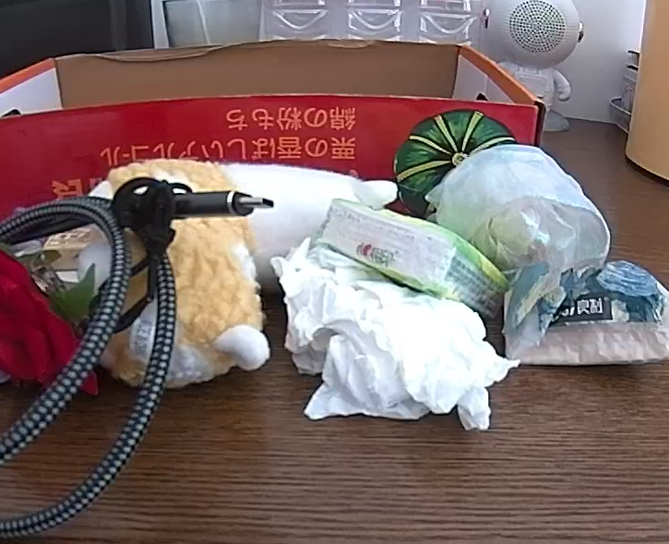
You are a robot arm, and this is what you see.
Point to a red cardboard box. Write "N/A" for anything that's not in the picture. (221, 129)
